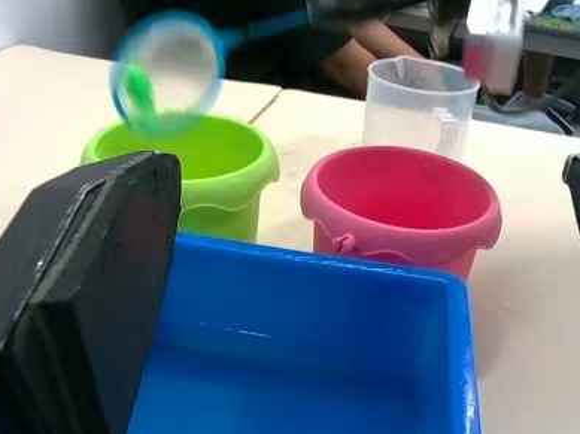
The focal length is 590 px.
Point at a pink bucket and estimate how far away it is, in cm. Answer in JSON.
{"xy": [404, 206], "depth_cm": 42.8}
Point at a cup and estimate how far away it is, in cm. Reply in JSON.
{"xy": [421, 102], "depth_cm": 45.3}
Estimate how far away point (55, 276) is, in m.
0.060
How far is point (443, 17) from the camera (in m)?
0.383
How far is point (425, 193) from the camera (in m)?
0.418
